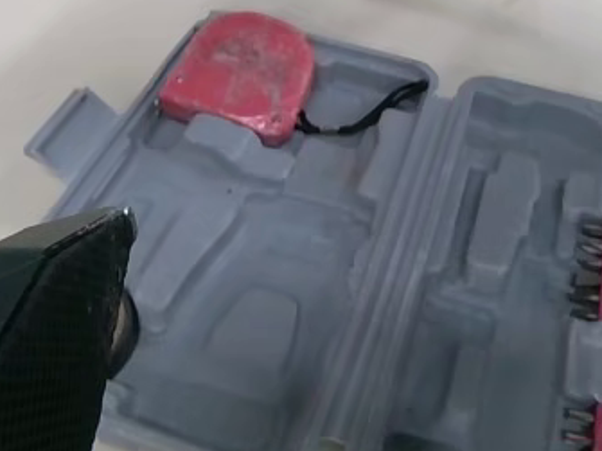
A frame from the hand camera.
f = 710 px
The camera's distance to the point at (315, 203) comes out to 27.9 centimetres.
The camera's distance to the point at (423, 81) comes out to 31.3 centimetres.
The camera's distance to the point at (304, 51) comes out to 31.6 centimetres.
